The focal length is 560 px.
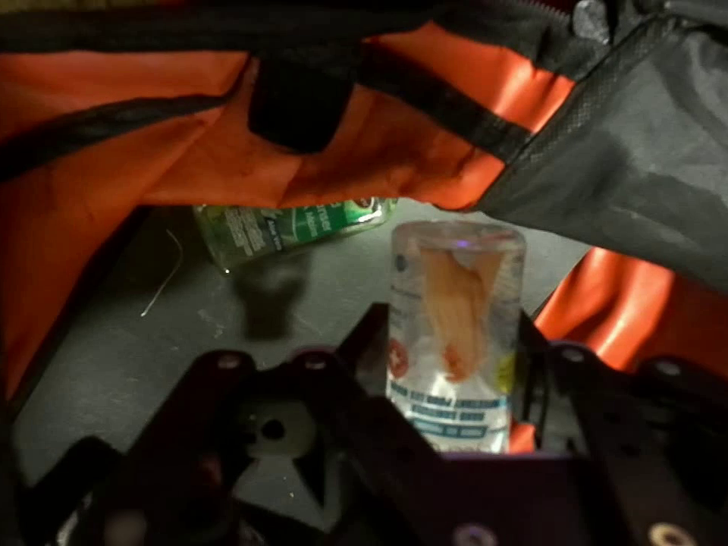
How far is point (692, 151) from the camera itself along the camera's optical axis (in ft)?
0.633

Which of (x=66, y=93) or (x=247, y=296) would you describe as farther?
(x=247, y=296)

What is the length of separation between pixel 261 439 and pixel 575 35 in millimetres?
154

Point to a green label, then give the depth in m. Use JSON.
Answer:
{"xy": [306, 227], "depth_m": 0.243}

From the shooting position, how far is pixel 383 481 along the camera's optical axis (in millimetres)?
85

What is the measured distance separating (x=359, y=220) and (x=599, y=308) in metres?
0.160

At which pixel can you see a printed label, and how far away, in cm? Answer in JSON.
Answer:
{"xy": [458, 319], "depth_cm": 13.7}

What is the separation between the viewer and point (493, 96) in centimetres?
18.9

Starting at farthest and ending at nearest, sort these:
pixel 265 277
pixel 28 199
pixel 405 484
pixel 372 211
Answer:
pixel 265 277 > pixel 372 211 > pixel 28 199 > pixel 405 484

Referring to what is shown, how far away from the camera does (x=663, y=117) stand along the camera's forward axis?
18.8 centimetres

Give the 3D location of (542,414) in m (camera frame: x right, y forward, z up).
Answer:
(0.039, 0.125, -0.031)

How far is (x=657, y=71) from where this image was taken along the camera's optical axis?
18.1 cm

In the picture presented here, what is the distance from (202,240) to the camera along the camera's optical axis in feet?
0.851

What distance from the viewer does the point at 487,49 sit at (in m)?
0.185

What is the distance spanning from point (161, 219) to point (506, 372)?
176mm

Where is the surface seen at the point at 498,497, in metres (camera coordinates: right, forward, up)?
(0.020, 0.083, -0.033)

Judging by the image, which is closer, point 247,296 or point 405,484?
point 405,484

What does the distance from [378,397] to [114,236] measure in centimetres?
18.8

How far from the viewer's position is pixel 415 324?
0.139 metres
